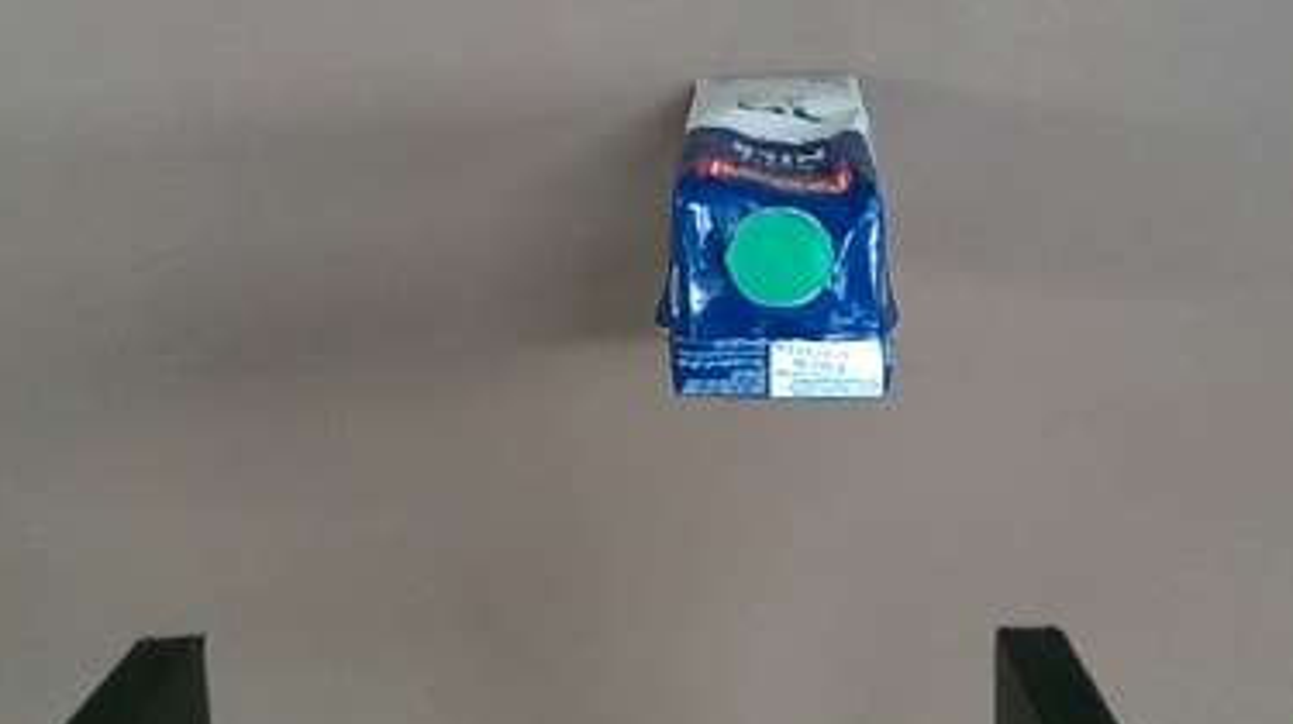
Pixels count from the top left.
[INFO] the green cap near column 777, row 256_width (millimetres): 35
